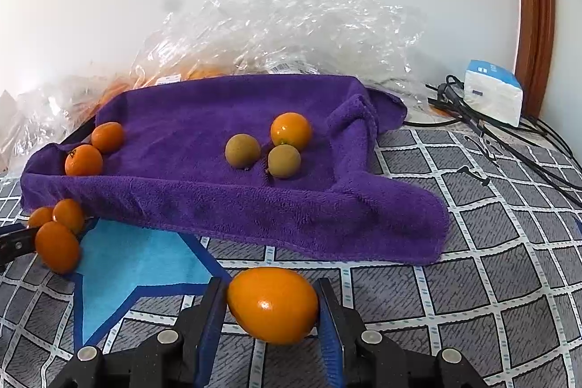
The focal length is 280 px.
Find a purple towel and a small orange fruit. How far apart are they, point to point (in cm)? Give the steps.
Purple towel: pixel (164, 190), depth ≈ 15.7 cm
Small orange fruit: pixel (272, 302), depth ≈ 9.7 cm
Gap across the image ≈ 8.0 cm
Depth gap = 15.7 - 9.7 = 6.0 cm
Total distance = sqrt(gap across the image^2 + depth gap^2) = sqrt(8.0^2 + 6.0^2) = 10.0 cm
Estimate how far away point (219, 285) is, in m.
0.11
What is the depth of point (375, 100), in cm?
25.9
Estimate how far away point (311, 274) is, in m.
0.14
